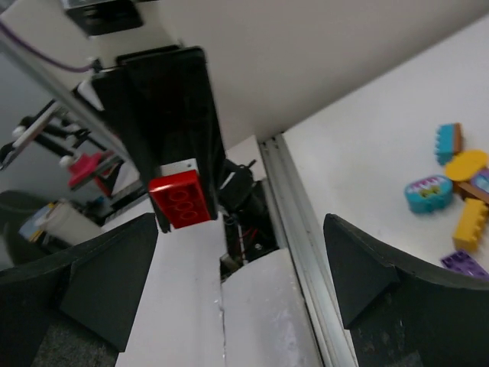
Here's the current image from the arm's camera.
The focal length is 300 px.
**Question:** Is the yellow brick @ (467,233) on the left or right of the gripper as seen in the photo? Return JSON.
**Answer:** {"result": "right"}

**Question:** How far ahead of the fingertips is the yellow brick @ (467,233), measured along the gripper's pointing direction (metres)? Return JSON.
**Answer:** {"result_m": 0.109}

